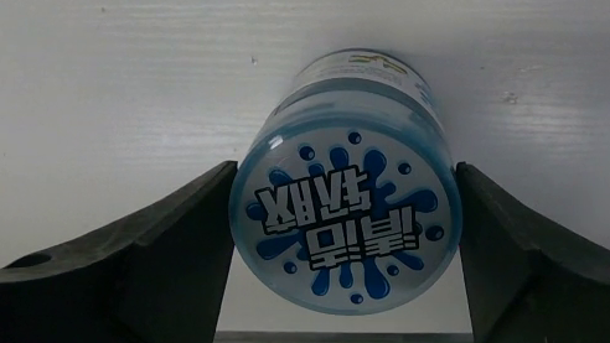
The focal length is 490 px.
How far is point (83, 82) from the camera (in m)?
0.194
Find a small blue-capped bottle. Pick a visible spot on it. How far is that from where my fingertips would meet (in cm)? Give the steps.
Where the fingertips would meet: at (346, 175), depth ~ 14.9 cm
Small blue-capped bottle: at (347, 209), depth ~ 12.8 cm
Ahead = object depth - fingertip depth = 12.8 - 14.9 = -2.1 cm
Right of the fingertips ~ 0.1 cm
Down from the fingertips ~ 0.6 cm
Total distance = sqrt(ahead**2 + right**2 + down**2) = sqrt((-2.1)**2 + 0.1**2 + 0.6**2) = 2.2 cm
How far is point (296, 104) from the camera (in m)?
0.133
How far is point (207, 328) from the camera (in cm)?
11.5
